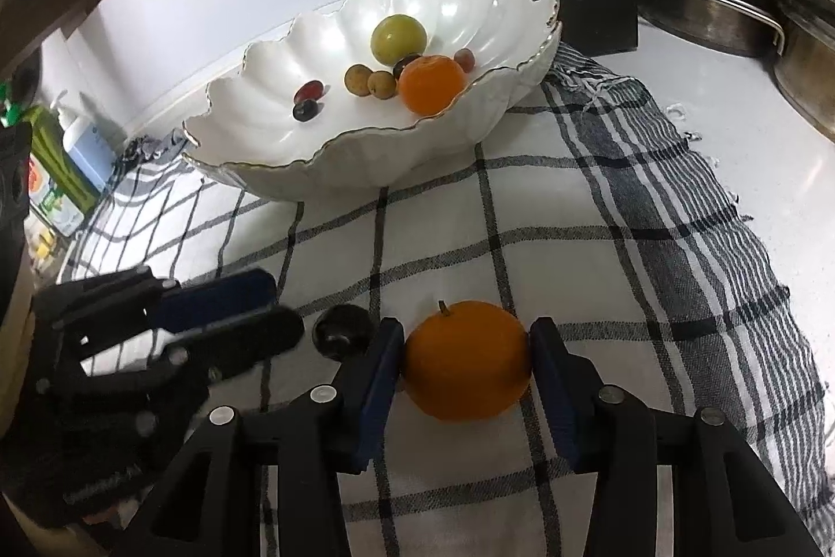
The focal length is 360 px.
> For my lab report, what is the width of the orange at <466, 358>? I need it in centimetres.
4.0
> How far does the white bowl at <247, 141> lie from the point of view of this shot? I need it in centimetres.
23.8
